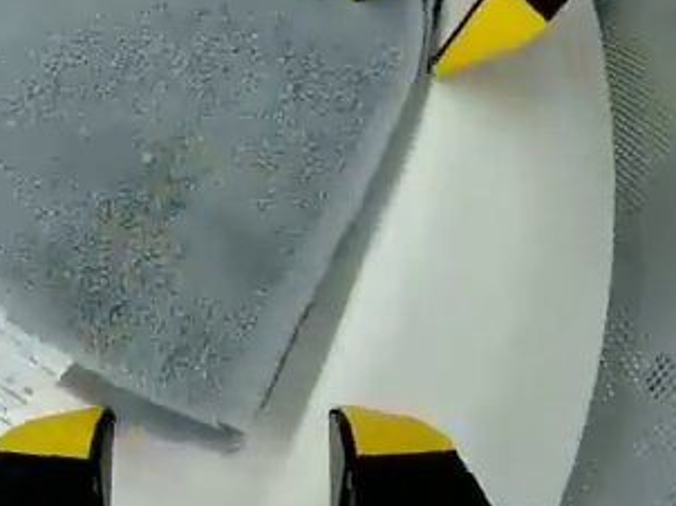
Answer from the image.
What depth would a depth sensor at the camera report for the grey towel at [101, 90]? In m, please. Tell me briefly. -> In this image, the depth of the grey towel at [101, 90] is roughly 0.126 metres.
What depth would a depth sensor at the camera report for the white table at [527, 236]? In m, please. Tell me briefly. -> In this image, the depth of the white table at [527, 236] is roughly 0.160 metres.
What depth would a depth sensor at the camera report for the spot at [265, 160]? In m, please. Tell me briefly. -> In this image, the depth of the spot at [265, 160] is roughly 0.137 metres.
What depth would a depth sensor at the camera report for the spot at [515, 328]? In m, please. Tell me briefly. -> In this image, the depth of the spot at [515, 328] is roughly 0.151 metres.
What depth would a depth sensor at the camera report for the spot at [242, 200]? In m, please. Tell me briefly. -> In this image, the depth of the spot at [242, 200] is roughly 0.132 metres.
What depth would a depth sensor at the camera report for the spot at [565, 106]? In m, please. Tell me briefly. -> In this image, the depth of the spot at [565, 106] is roughly 0.180 metres.
Quick one: depth of the spot at [298, 386]? In m, please. Tell me briefly. -> The spot at [298, 386] has a depth from the camera of 0.132 metres.
